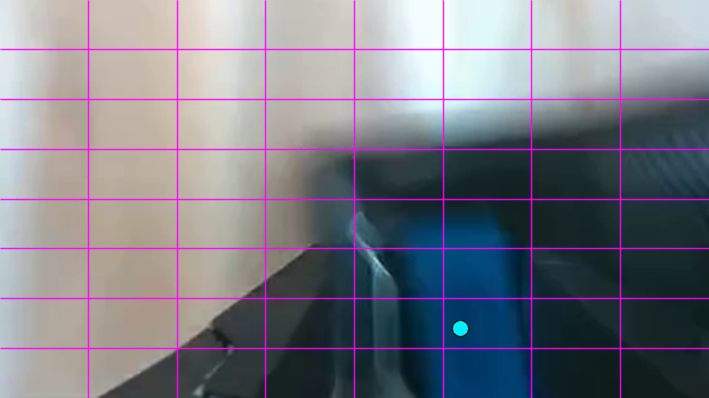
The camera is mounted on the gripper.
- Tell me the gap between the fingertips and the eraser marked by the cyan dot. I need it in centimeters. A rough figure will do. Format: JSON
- {"answer_cm": 3}
